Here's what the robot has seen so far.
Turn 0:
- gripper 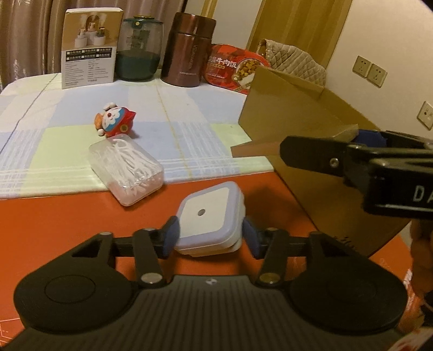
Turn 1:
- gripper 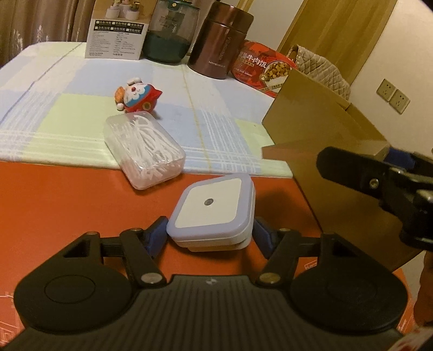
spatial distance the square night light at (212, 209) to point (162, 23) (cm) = 43
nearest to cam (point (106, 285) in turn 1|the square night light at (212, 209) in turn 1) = point (106, 285) in turn 1
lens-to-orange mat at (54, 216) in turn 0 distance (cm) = 16
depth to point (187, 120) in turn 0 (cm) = 36
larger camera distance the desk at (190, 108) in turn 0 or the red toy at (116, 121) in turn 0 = desk
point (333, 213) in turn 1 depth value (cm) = 22
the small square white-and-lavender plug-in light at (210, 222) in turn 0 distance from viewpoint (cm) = 14
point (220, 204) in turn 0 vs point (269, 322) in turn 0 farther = point (220, 204) in turn 0
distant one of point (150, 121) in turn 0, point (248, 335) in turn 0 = point (150, 121) in turn 0
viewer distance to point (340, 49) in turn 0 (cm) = 71
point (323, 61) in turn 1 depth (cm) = 59
